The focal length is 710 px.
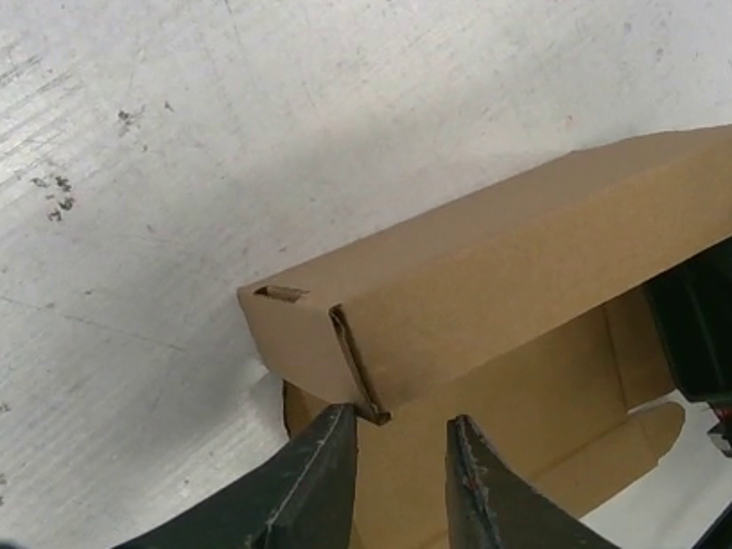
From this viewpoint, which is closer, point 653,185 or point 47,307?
point 653,185

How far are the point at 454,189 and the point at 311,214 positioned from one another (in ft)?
0.165

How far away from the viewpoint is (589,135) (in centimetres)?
25.4

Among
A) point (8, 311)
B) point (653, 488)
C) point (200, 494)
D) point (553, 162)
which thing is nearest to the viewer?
point (8, 311)

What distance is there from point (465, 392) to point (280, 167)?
93mm

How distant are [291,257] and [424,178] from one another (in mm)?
51

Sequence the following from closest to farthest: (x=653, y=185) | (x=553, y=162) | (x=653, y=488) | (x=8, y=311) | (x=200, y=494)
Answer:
1. (x=653, y=185)
2. (x=8, y=311)
3. (x=200, y=494)
4. (x=553, y=162)
5. (x=653, y=488)

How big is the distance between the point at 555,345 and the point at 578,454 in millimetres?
43

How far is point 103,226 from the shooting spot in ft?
0.636

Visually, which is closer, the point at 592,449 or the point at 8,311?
the point at 8,311

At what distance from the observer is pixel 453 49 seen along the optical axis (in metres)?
0.231

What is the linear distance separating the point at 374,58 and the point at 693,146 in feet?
0.319

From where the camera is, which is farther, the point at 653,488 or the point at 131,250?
the point at 653,488

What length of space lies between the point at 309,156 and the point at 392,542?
12.5 centimetres

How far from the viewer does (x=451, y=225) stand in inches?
7.16

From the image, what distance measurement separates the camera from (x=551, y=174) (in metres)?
0.212

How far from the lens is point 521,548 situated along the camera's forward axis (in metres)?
0.074

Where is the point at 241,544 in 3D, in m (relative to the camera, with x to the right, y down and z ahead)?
(-0.014, 0.030, 0.076)

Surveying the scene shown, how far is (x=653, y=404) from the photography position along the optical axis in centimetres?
26.5

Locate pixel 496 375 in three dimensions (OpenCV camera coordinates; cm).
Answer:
(4.4, 3.4, 23.6)

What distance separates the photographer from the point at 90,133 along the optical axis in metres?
0.191

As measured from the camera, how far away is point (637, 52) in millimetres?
260

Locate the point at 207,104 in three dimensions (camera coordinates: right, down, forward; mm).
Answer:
(-43, -46, 202)
